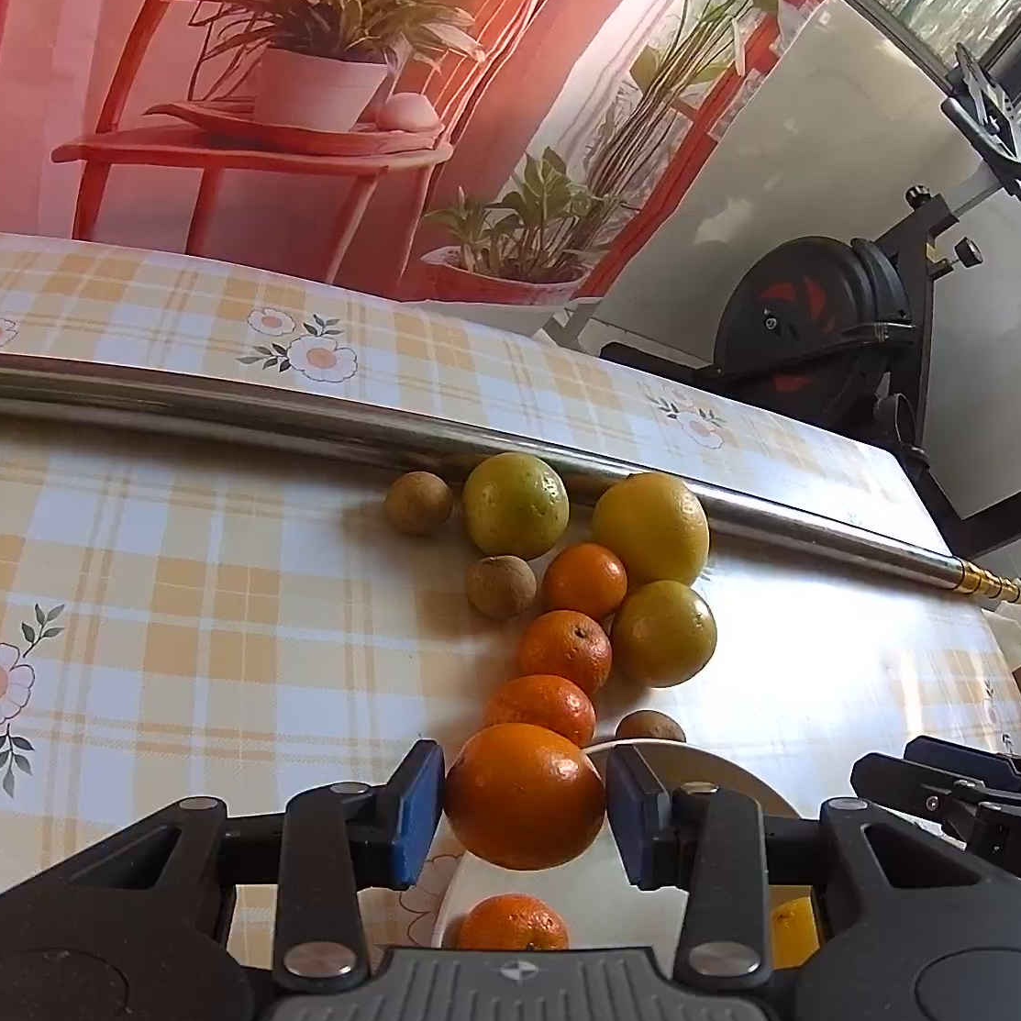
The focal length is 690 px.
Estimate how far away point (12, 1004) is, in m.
0.043
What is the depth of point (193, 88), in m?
0.432
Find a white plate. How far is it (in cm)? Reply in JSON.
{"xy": [603, 912], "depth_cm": 23.4}
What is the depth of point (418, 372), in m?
0.363
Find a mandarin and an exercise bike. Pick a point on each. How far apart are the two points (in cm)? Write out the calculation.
Mandarin: pixel (521, 792), depth: about 13.2 cm
Exercise bike: pixel (826, 324), depth: about 114.1 cm
Gap in the image plane: about 80.6 cm
Depth gap = 114.1 - 13.2 = 100.9 cm
Distance = sqrt(gap in the image plane^2 + depth gap^2) = sqrt(80.6^2 + 100.9^2) = 129.1 cm
